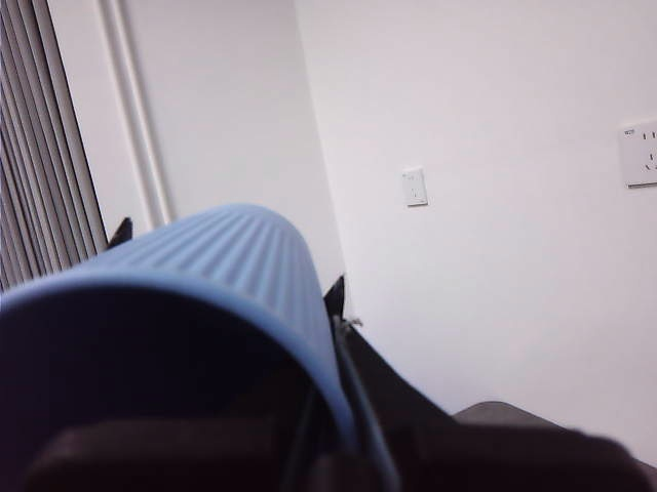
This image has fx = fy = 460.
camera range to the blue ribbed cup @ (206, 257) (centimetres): 11
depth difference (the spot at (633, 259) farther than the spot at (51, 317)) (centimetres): 56
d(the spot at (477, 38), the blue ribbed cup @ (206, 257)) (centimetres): 86
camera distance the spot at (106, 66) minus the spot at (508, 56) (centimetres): 37
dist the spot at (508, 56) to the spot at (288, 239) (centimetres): 76
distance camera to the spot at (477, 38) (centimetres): 83
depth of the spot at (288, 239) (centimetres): 16
